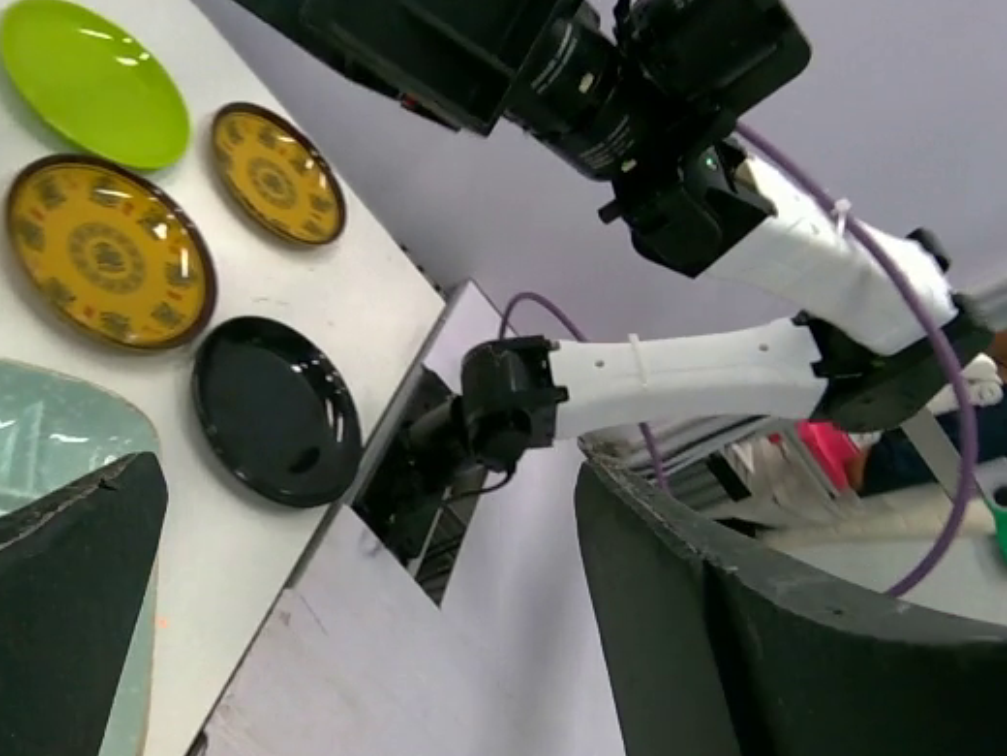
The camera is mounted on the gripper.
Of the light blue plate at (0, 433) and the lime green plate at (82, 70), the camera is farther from the lime green plate.
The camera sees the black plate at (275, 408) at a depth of 56 centimetres.
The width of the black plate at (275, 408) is 15 centimetres.
